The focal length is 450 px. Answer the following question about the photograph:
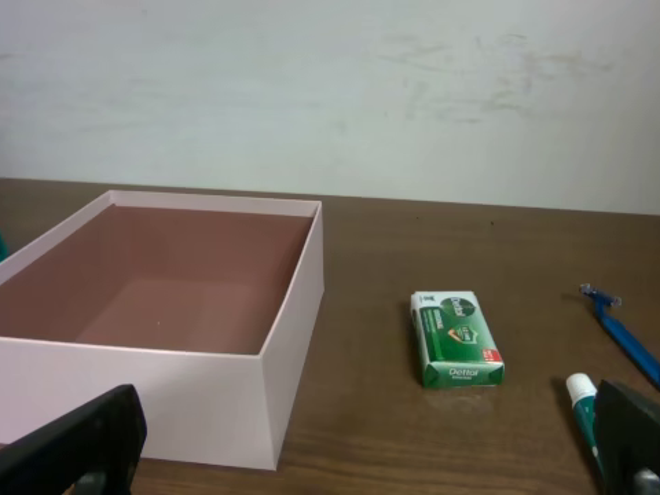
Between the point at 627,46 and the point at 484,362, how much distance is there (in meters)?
0.43

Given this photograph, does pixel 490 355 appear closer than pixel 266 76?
Yes

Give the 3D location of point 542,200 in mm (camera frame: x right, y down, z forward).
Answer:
(292, -65, 593)

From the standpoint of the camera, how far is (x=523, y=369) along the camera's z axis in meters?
0.33

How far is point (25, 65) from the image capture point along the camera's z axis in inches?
24.23

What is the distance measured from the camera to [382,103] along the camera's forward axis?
1.853ft

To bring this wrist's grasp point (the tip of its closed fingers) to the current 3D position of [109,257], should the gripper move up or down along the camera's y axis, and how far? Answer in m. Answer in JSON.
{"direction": "up", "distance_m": 0.025}

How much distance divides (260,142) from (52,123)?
301 millimetres

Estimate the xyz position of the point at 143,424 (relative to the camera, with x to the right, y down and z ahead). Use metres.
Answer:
(-0.041, 0.039, 0.101)

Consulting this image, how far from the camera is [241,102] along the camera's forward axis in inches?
23.36

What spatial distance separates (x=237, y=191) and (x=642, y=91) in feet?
1.77

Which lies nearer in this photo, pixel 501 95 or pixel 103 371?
pixel 103 371

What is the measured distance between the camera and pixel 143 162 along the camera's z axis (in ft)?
2.17

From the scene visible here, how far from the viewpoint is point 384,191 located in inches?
24.59

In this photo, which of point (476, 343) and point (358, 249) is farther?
point (358, 249)

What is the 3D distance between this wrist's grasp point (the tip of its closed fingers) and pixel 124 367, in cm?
17.8

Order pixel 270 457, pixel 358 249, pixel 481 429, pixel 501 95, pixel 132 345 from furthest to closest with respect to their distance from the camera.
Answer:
1. pixel 501 95
2. pixel 358 249
3. pixel 132 345
4. pixel 481 429
5. pixel 270 457

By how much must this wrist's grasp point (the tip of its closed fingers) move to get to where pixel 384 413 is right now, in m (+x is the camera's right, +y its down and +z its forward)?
(0.032, 0.079, 0.208)

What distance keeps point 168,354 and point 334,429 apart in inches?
4.96

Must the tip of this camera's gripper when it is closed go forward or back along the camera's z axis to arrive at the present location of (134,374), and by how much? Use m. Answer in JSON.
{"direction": "forward", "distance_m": 0.140}

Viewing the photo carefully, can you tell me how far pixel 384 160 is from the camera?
602 millimetres

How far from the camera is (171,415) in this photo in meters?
0.25

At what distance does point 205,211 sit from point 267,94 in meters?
0.25

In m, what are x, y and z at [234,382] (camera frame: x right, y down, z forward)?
(-0.047, 0.068, 0.227)

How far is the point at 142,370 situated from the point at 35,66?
22.52 inches

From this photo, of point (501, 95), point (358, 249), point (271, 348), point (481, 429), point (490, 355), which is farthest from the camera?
point (501, 95)

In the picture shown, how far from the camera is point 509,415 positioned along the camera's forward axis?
29.6 centimetres
